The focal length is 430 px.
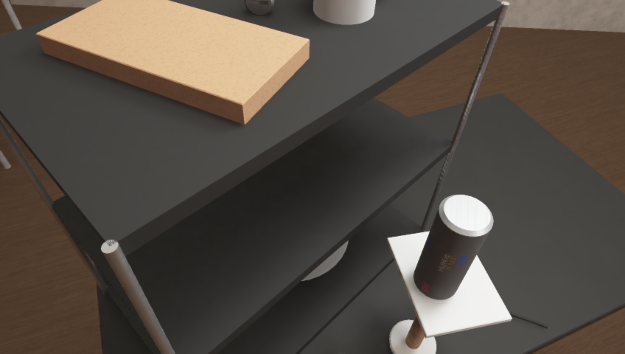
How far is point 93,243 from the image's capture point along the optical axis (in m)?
0.51

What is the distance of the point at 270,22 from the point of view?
0.45 m

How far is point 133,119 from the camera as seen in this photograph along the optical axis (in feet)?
1.08

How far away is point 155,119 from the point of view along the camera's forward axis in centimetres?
33.1

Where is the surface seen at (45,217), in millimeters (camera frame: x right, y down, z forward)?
(-1219, 183, 1940)

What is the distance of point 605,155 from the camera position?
2349mm

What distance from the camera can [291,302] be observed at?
69.8cm

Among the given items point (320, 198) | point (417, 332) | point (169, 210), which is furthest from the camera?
point (417, 332)

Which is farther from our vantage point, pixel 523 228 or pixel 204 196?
pixel 523 228

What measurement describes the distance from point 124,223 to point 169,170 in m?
0.05

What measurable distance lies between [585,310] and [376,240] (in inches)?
14.46

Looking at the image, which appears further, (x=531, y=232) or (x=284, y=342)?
(x=531, y=232)

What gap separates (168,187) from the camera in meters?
0.28

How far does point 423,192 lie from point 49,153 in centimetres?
73.0

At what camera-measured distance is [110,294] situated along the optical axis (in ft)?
2.29

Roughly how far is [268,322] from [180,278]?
0.24 metres

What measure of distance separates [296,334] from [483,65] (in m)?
0.47

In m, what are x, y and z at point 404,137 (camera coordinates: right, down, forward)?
(0.143, -0.061, 0.660)

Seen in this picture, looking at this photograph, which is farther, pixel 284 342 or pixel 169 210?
pixel 284 342

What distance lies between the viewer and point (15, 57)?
1.266ft

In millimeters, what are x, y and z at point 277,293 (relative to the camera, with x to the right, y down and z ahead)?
(-39, 129, 470)

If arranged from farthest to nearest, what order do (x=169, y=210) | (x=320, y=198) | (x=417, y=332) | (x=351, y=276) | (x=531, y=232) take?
(x=531, y=232)
(x=351, y=276)
(x=417, y=332)
(x=320, y=198)
(x=169, y=210)

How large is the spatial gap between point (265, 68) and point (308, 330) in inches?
18.06
